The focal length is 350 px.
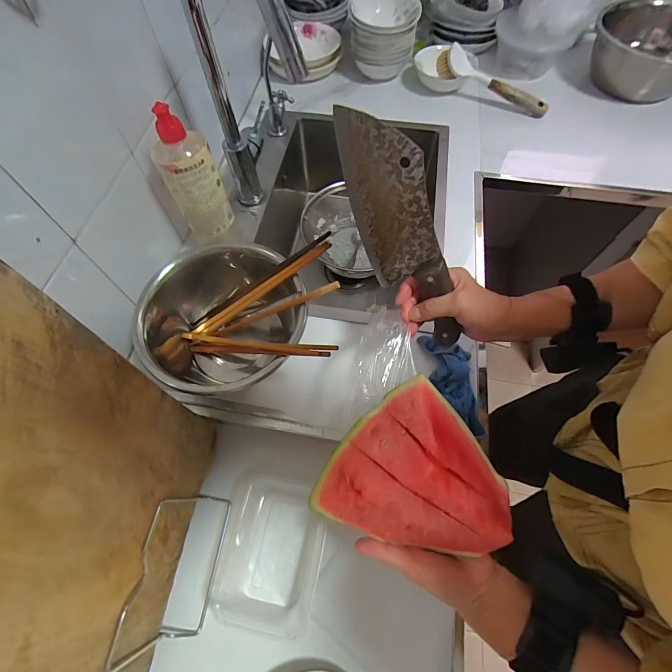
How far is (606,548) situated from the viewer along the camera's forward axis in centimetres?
36.5

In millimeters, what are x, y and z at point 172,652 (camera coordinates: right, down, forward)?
(-201, 389, 432)

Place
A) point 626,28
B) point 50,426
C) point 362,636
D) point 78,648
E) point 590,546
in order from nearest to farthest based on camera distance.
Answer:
point 50,426 < point 78,648 < point 590,546 < point 362,636 < point 626,28

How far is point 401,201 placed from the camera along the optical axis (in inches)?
13.21

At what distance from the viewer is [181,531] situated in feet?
1.479

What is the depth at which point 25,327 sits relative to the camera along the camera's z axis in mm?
212

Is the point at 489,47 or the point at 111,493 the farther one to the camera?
the point at 489,47

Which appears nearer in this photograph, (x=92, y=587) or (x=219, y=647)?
(x=92, y=587)

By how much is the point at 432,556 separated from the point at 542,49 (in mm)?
1016

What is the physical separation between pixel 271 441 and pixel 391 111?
834mm

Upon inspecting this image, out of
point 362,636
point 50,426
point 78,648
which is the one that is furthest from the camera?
point 362,636

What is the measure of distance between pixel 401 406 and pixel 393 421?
0.054 ft

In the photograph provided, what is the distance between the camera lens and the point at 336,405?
0.472 m

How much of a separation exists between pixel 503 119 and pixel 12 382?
1.032 metres

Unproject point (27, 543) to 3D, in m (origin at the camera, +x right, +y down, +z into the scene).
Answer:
(-0.214, 0.144, 0.245)

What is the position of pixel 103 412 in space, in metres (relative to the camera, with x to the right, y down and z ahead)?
(-0.193, 0.064, 0.293)

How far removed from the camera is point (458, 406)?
449 mm

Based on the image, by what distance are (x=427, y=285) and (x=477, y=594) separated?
0.303 metres

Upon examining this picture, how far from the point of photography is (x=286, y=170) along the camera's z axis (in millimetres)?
896

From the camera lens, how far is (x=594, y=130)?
0.839 m

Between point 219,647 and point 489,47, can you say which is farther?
point 489,47

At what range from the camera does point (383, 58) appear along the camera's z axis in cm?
77.8

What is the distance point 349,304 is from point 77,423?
0.600 m
